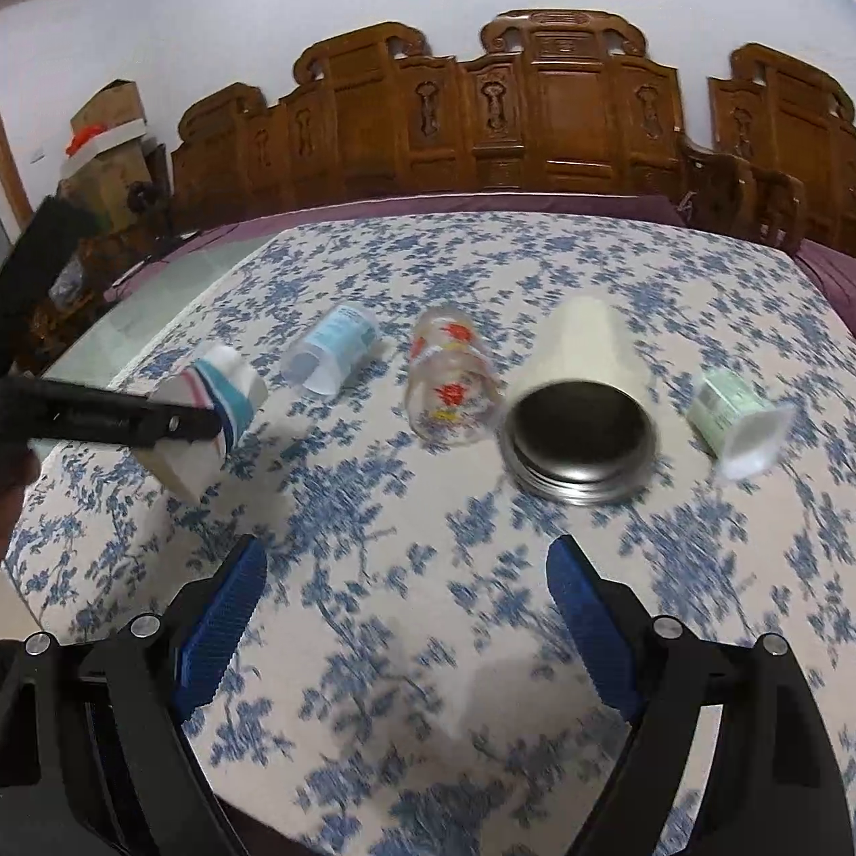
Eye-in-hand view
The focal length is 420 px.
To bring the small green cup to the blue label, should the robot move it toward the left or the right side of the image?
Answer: left
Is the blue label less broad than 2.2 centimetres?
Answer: No.
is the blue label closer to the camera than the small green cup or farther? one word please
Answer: farther
